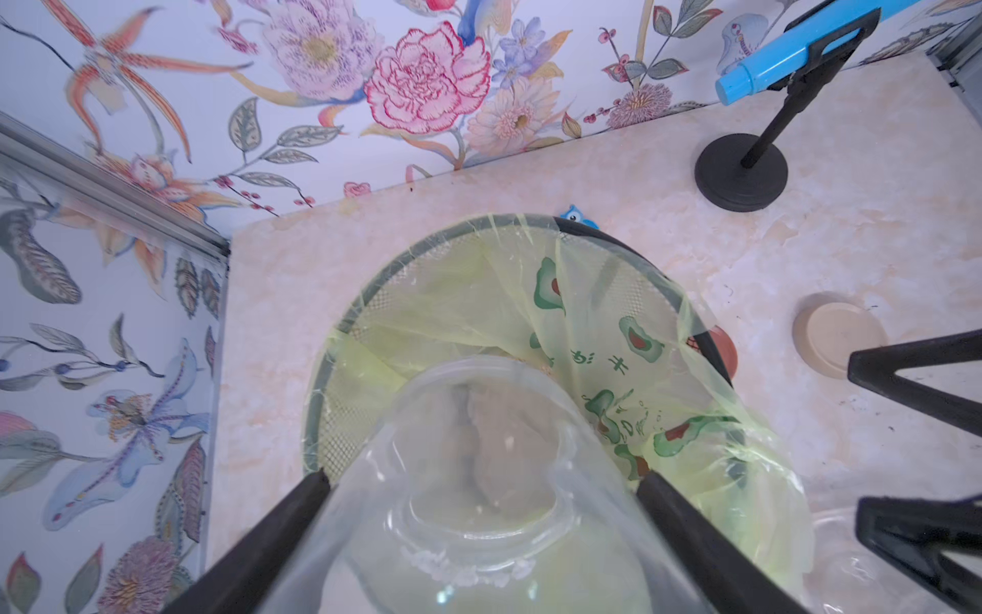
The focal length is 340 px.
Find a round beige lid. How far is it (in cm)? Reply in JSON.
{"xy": [837, 329], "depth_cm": 39.3}
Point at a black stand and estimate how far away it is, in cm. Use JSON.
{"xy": [741, 167], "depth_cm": 46.6}
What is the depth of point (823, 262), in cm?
43.3
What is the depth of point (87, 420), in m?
0.412
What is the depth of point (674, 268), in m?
0.459
